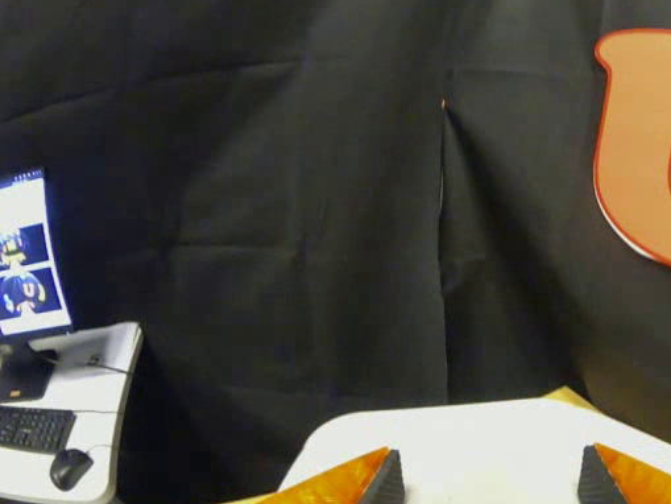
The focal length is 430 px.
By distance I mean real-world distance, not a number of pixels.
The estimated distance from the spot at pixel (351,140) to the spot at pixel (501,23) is 309 millimetres.
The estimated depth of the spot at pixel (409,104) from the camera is 629 millimetres.
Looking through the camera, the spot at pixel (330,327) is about 772 millimetres away.
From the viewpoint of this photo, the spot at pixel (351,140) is 660 millimetres away.
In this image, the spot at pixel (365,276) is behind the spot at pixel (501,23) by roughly 212 millimetres.
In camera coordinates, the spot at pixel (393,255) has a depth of 705 millimetres.
